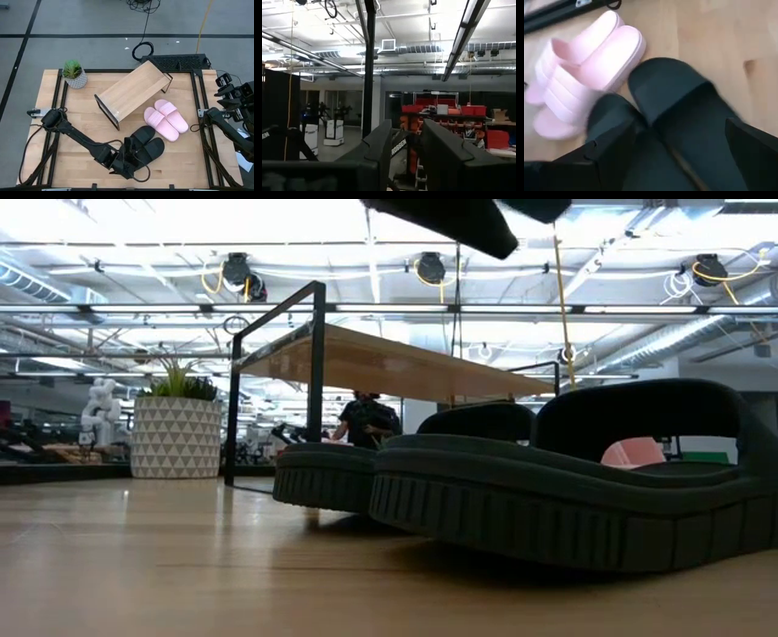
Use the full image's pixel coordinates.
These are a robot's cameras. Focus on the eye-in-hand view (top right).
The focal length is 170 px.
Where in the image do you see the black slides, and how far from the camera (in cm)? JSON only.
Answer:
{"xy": [676, 100], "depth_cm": 19.0}

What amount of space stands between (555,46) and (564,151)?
199 millimetres

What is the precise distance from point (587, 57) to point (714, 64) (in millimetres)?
236

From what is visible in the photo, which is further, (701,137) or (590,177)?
(701,137)

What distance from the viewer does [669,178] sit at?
0.20 m

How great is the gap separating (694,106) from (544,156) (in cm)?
28.4

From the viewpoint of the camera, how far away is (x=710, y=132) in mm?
203

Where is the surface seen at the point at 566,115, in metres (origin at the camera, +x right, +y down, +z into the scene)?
(-0.131, 0.032, 0.279)

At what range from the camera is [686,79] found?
203 mm

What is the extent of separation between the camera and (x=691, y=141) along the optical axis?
0.21 meters

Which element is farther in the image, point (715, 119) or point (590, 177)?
point (715, 119)

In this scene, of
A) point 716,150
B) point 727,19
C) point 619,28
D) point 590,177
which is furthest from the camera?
point 619,28

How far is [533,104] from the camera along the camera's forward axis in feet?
1.14

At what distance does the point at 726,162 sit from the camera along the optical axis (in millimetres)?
185

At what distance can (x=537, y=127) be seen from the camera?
317 mm

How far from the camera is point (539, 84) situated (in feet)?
1.11

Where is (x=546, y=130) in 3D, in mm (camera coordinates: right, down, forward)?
(-176, 59, 308)

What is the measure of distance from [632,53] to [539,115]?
206 millimetres
